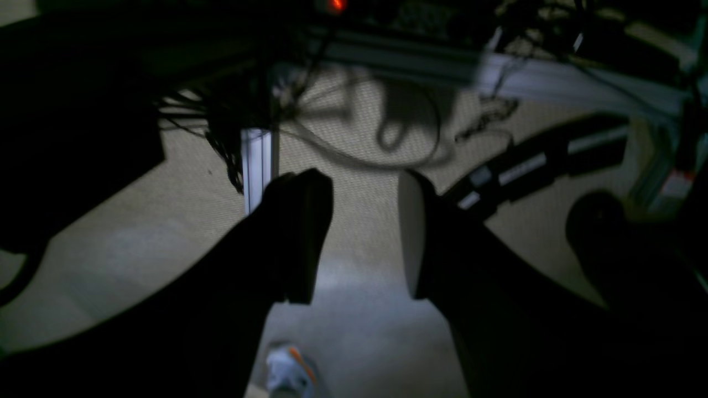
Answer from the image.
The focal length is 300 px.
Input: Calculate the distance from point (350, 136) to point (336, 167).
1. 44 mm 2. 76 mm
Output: 2
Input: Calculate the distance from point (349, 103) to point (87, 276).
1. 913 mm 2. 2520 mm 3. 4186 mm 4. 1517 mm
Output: 1
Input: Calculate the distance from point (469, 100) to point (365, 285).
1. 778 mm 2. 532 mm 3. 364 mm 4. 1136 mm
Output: 2
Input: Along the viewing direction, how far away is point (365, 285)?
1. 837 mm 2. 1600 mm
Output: 1
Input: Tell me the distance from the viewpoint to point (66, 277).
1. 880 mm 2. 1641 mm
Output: 1
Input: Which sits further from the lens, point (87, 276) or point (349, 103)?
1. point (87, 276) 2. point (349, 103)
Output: 1
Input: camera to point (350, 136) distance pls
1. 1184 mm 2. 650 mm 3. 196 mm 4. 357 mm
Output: 2
